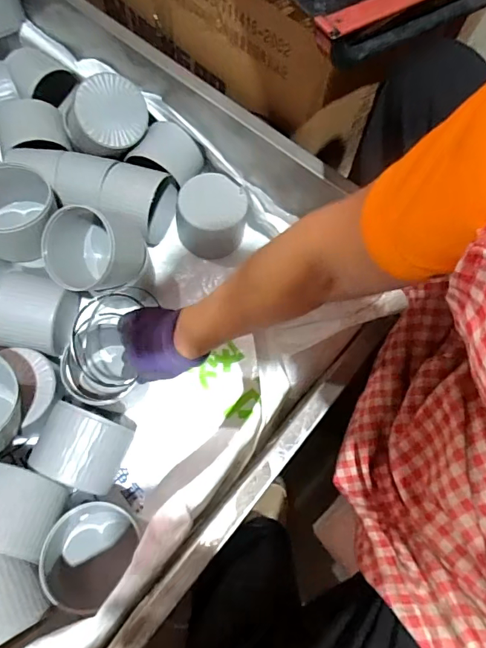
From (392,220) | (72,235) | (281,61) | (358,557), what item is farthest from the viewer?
(72,235)

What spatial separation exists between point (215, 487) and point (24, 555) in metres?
0.21

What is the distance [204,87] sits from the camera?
596 mm

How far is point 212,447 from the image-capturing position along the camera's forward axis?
61.7 cm

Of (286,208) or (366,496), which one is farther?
(286,208)

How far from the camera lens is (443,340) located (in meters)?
0.41

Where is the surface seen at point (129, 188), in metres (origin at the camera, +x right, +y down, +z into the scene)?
(-0.162, -0.194, 0.624)

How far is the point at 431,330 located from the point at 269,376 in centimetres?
19.0

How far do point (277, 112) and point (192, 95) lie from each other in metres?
0.13

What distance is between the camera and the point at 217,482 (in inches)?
20.05

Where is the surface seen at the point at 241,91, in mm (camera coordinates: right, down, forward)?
(-3, -326, 611)

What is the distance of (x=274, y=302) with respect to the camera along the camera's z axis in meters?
0.37

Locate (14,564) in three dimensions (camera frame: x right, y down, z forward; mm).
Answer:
(-233, 245, 454)

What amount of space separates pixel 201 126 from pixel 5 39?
14.04 inches

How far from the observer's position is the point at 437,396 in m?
0.37

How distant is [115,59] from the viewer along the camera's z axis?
66.9cm

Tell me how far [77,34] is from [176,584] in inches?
30.65

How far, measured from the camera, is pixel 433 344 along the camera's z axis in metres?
0.41

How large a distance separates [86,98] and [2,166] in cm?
14.7

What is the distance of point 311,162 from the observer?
562mm

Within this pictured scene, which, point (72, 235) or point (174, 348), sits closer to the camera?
point (174, 348)

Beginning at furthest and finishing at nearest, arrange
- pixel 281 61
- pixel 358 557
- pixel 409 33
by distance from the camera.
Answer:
1. pixel 281 61
2. pixel 409 33
3. pixel 358 557
